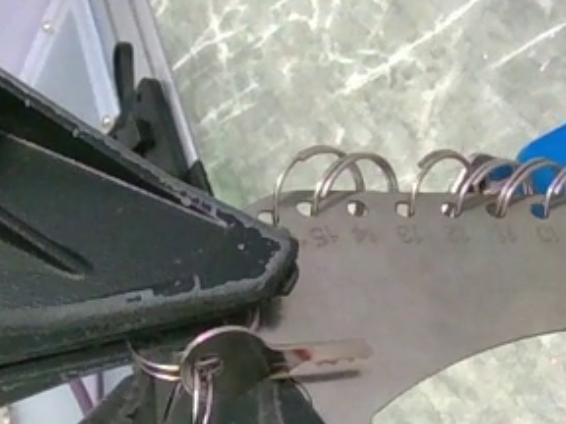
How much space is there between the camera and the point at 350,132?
40.1cm

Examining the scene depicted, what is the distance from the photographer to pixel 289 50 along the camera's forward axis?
447mm

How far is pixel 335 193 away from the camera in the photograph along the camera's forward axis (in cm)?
16.8

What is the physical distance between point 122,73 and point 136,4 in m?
0.078

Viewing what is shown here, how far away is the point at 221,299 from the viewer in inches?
5.63

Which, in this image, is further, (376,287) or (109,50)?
(109,50)

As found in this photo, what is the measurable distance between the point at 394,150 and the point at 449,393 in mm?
108

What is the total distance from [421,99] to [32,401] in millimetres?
472

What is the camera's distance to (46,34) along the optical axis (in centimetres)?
73.5

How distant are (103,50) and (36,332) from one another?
522 mm

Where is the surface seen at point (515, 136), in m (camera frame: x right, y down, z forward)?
(0.086, -0.027, 0.324)

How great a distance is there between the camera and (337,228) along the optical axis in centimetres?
16.4

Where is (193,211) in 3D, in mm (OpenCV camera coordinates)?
(-16, 0, 154)

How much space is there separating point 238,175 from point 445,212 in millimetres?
311

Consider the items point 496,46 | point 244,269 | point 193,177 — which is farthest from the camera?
point 193,177

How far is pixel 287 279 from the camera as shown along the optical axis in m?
0.150

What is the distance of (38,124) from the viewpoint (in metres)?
0.163

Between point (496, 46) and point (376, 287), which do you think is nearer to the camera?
point (376, 287)

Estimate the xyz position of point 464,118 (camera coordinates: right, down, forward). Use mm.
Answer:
(71, -36, 345)

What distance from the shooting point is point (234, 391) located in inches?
5.61

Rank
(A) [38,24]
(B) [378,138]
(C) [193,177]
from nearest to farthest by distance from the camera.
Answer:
1. (B) [378,138]
2. (C) [193,177]
3. (A) [38,24]

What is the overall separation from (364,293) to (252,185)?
30.9cm

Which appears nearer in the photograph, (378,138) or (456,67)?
(456,67)
